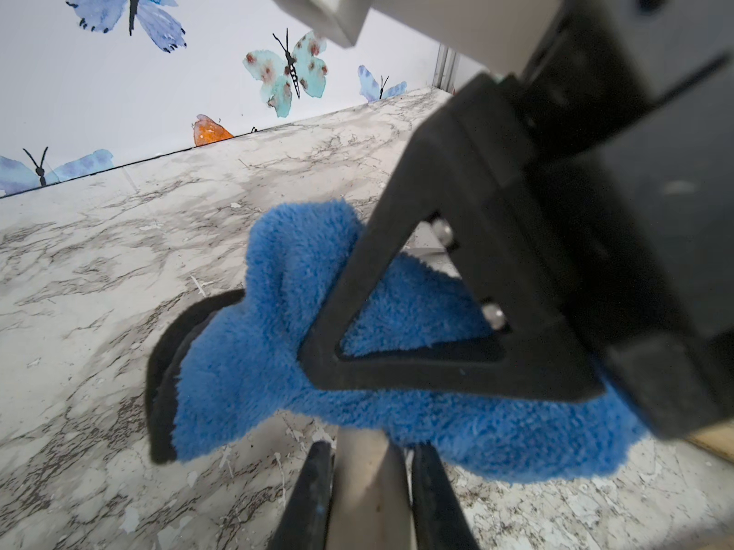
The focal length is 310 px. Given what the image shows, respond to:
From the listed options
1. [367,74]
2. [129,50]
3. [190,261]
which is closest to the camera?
[190,261]

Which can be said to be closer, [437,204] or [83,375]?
[437,204]

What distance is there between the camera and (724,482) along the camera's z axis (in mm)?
204

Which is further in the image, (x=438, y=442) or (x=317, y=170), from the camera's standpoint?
(x=317, y=170)

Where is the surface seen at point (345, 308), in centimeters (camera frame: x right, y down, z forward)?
(-0.6, 0.8, 8.1)

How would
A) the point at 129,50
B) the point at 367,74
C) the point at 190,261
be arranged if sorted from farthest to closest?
the point at 367,74
the point at 129,50
the point at 190,261

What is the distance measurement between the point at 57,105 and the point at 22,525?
38.6cm

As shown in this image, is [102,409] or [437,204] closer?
[437,204]

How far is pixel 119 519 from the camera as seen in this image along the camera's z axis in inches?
6.30

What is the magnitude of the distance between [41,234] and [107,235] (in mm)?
58

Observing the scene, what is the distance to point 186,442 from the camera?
8.6cm

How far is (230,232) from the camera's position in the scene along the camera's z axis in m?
0.313

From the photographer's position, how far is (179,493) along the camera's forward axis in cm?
17.0

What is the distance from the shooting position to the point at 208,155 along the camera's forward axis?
16.02 inches

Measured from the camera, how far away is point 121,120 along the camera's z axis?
14.99 inches

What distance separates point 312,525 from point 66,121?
487mm

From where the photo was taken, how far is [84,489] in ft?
0.546

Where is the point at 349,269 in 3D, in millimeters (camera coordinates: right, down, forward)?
(-4, -1, 79)

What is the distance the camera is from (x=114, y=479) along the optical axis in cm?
17.1

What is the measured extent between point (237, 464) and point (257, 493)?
0.78 inches

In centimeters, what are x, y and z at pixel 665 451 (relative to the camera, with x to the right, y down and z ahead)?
(20.4, 11.3, 21.3)

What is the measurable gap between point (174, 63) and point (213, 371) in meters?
0.453

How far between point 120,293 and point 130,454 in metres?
0.130
